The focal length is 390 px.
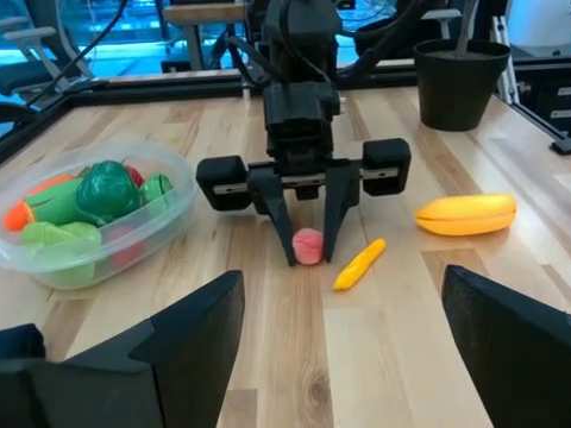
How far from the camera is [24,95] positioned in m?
2.416

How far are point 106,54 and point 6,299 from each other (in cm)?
441.1

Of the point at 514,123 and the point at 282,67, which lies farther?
the point at 514,123

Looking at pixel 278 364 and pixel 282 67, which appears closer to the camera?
pixel 278 364

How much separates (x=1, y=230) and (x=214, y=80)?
481 millimetres

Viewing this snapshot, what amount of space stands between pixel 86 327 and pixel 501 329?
285 millimetres

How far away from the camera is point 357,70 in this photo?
685 mm

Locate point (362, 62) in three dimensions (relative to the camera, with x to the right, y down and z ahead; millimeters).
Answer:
(137, -269, 679)

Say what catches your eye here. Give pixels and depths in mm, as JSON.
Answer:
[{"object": "tupperware", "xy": [164, 220], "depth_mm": 320}]

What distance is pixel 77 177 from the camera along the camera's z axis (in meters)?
0.360

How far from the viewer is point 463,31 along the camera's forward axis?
18.13 inches

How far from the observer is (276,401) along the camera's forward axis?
0.225 m

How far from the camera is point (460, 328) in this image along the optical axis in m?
0.093

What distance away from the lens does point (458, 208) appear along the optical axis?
0.320 metres

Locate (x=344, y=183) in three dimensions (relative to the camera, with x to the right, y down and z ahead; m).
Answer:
(0.050, -0.026, 0.326)

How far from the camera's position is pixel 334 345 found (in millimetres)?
253

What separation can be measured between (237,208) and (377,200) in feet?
0.463

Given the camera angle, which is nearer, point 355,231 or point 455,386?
point 455,386
